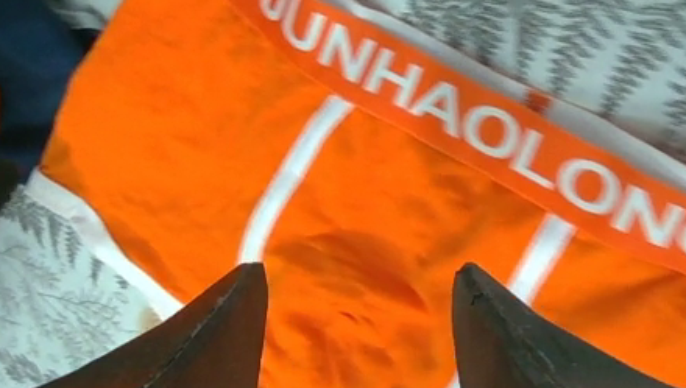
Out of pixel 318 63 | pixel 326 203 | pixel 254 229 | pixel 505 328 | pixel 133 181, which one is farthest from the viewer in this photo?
pixel 133 181

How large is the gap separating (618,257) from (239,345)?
0.158 metres

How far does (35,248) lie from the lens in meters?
0.400

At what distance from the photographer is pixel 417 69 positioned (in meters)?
0.245

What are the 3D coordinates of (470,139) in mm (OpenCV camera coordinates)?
(46, -20, 241)

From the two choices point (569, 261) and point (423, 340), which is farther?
point (423, 340)

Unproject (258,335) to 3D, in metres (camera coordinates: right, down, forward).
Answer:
(-0.017, 0.028, 0.136)

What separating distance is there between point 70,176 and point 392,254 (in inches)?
6.86

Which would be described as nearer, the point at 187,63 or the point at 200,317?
the point at 200,317

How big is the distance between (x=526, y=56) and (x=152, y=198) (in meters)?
0.190

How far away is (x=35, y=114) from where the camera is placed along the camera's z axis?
0.339m

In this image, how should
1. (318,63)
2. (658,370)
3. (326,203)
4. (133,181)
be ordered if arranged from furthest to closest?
(133,181), (326,203), (318,63), (658,370)

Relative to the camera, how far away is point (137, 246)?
342mm

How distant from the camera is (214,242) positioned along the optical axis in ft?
1.033

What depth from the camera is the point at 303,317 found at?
11.78 inches

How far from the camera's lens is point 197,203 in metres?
0.315

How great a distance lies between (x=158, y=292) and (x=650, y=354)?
0.765 ft

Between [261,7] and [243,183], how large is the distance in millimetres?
76

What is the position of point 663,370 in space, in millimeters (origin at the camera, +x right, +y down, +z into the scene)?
(111, 61, 229)

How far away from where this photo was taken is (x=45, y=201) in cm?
35.7

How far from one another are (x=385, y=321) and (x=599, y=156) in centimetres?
11.1

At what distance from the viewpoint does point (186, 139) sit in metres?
0.306

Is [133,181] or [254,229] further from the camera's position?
[133,181]
